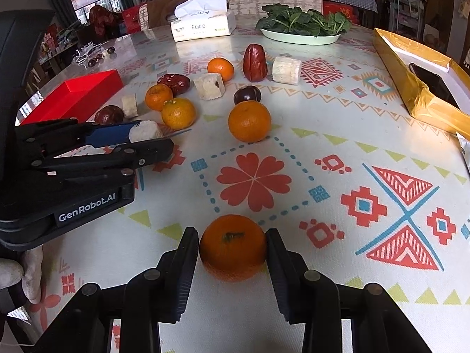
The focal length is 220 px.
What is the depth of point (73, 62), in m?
0.708
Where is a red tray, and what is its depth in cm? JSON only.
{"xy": [67, 99], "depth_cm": 36.1}
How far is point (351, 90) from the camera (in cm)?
22.1
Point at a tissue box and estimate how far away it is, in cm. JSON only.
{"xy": [200, 24], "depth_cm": 39.4}
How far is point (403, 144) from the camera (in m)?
0.159
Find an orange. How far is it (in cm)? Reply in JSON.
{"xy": [233, 242], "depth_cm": 10.1}
